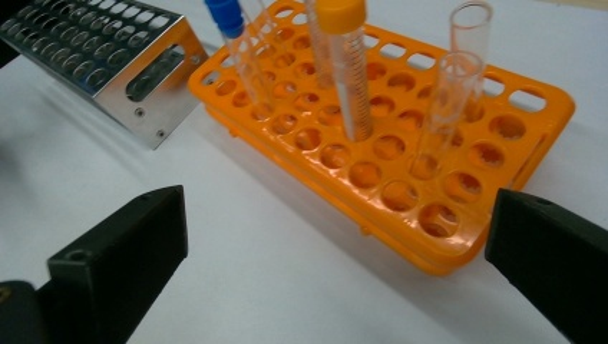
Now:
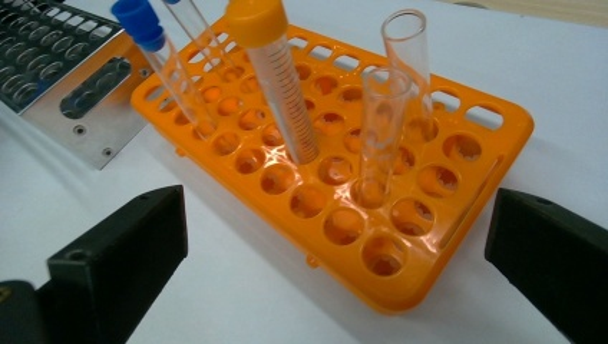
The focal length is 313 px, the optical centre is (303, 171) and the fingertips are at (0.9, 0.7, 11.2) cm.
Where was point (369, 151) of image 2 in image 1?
[433, 126]
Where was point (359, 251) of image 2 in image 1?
[416, 217]
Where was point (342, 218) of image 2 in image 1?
[392, 190]
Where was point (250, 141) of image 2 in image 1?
[307, 121]
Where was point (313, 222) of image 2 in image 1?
[370, 193]
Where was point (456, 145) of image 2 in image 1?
[497, 127]
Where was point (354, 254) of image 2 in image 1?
[412, 219]
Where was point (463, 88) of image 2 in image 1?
[508, 73]
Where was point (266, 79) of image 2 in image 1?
[342, 62]
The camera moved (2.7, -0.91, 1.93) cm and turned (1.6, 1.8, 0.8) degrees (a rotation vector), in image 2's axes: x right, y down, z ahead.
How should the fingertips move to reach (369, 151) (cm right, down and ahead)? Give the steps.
In image 1: (433, 126)
Lens distortion: small
Without the rotation = (433, 126) rotated by (-1.6, -1.8, -0.8) degrees = (421, 134)
Shift in x = 421 - 369 = 52 px
Pixels from centre = 421 - 303 = 118 px
Depth = (focal length · move right - pixels from centre · move ahead) / shift = (313 · 2.7 - 118 · 1.93) / 52 = (845.1 - 227.74) / 52 = 617.36 / 52 = 11.9 cm
Right of the camera = (x - centre x) · depth / focal length = (369 - 303) · 11.9 / 313 = 2.5 cm
Down from the camera = (y - centre y) · depth / focal length = (151 - 171) · 11.9 / 313 = -0.8 cm
From the fingertips = (right, down, depth) - fingertips = (2.5, -0.8, 11.9) - (0.9, 0.7, 11.2) = (1.6, -1.5, 0.7) cm
Between the fingers? maybe
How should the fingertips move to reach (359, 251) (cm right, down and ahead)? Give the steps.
In image 1: (416, 217)
Lens distortion: small
Without the rotation = (416, 217) rotated by (-1.6, -1.8, -0.8) degrees = (406, 224)
Shift in x = 406 - 359 = 47 px
Pixels from centre = 406 - 303 = 103 px
Depth = (focal length · move right - pixels from centre · move ahead) / shift = (313 · 2.7 - 103 · 1.93) / 47 = (845.1 - 198.79) / 47 = 646.31 / 47 = 13.8 cm
Right of the camera = (x - centre x) · depth / focal length = (359 - 303) · 13.8 / 313 = 2.5 cm
Down from the camera = (y - centre y) · depth / focal length = (251 - 171) · 13.8 / 313 = 3.5 cm
From the fingertips = (right, down, depth) - fingertips = (2.5, 3.5, 13.8) - (0.9, 0.7, 11.2) = (1.6, 2.8, 2.6) cm
Between the fingers? no
